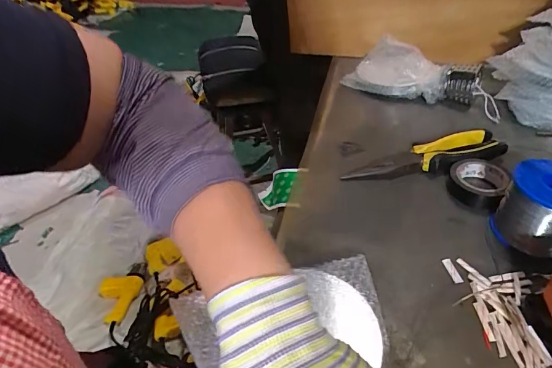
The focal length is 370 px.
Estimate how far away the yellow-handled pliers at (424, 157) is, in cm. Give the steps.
Edge pixels: (343, 180), (494, 139)
True span across the line of sight ≈ 18.0 cm
Span in pixels = √((494 − 343)² + (180 − 139)²) = 156 px
Distance = focal length × true span ÷ span in pixels = 370 × 18.0 ÷ 156 = 42.7 cm
